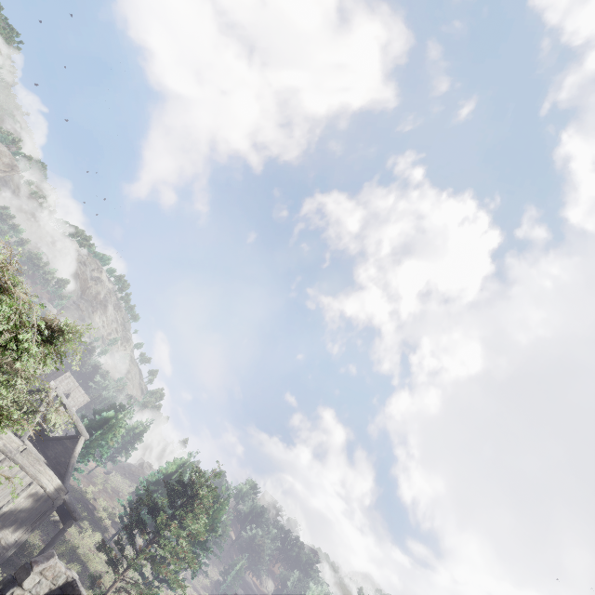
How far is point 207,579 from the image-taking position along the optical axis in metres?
56.1

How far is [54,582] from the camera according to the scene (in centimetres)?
988

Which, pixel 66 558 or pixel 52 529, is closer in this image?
pixel 66 558

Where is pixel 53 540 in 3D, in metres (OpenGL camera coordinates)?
(-15.75, -15.69, -19.20)

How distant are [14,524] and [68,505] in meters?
2.63

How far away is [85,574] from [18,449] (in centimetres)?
1470

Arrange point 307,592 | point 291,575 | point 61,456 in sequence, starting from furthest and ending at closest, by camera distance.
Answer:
point 291,575 → point 307,592 → point 61,456

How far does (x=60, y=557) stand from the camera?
23047 millimetres

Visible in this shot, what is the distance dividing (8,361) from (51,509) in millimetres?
15387

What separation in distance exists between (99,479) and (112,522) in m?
18.5

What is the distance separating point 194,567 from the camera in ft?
64.2

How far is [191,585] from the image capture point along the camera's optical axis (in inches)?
1850

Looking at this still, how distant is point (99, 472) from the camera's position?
5844 cm

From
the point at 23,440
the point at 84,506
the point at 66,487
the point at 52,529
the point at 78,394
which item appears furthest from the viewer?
the point at 78,394

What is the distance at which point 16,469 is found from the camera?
17.5 metres

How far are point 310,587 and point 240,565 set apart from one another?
19.2 metres

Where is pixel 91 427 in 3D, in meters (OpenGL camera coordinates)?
(-20.88, -13.15, -30.17)

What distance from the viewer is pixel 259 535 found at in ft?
255

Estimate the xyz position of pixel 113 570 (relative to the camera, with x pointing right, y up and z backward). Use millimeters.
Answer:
(-11100, -16495, -17984)

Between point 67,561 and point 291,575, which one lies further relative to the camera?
point 291,575

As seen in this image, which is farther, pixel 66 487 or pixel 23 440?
pixel 66 487

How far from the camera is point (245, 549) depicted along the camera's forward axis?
242ft

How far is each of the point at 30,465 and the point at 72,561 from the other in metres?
13.1
